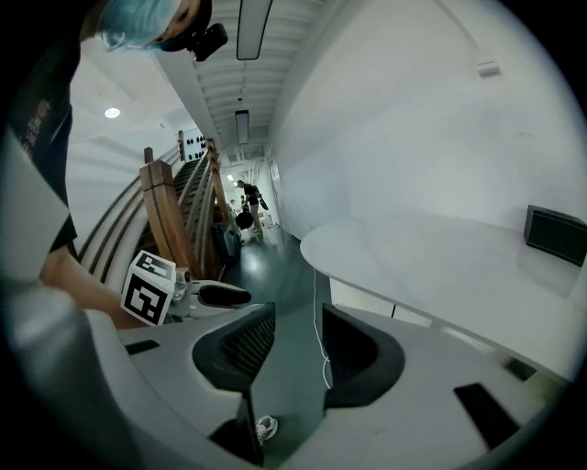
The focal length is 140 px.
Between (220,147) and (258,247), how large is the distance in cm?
263.0

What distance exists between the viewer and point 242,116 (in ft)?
5.401

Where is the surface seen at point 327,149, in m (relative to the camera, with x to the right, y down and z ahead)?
(0.293, -0.766, 1.090)

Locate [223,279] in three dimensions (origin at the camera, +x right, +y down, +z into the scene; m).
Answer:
(-0.969, 0.596, 1.711)

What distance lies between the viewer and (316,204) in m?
1.598

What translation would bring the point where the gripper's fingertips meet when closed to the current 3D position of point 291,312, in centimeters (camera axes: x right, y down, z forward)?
(-2.3, 61.0, 99.5)

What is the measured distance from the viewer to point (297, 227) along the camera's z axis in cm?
257.3

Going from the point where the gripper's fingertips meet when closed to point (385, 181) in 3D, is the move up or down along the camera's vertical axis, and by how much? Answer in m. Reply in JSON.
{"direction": "up", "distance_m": 0.365}

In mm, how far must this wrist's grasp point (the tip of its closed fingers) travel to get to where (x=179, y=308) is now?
163

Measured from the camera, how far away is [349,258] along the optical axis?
31.5 cm

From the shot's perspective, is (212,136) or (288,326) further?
(212,136)

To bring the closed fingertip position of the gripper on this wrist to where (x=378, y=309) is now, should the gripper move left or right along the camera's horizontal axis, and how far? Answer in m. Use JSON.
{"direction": "right", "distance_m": 0.204}

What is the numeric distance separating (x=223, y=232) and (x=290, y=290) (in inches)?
53.99

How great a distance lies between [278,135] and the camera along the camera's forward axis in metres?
2.230

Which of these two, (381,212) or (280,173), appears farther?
(280,173)

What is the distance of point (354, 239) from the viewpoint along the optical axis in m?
0.425

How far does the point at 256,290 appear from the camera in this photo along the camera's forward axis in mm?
1489

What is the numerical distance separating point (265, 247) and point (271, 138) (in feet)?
8.061

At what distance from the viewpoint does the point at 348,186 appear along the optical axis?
3.289 feet

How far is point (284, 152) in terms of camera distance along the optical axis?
2163 millimetres

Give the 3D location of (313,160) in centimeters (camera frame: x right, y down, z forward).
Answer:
(20.0, -81.7, 138.0)

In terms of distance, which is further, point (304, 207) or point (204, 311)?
point (304, 207)

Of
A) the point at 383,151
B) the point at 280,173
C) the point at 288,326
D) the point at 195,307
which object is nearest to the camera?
the point at 195,307

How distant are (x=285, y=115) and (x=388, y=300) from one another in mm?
2420

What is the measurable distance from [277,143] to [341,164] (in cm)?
201.0

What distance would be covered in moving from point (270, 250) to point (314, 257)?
231.0 cm

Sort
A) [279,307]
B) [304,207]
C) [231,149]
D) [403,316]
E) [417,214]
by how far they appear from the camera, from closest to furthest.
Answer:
1. [403,316]
2. [417,214]
3. [279,307]
4. [304,207]
5. [231,149]
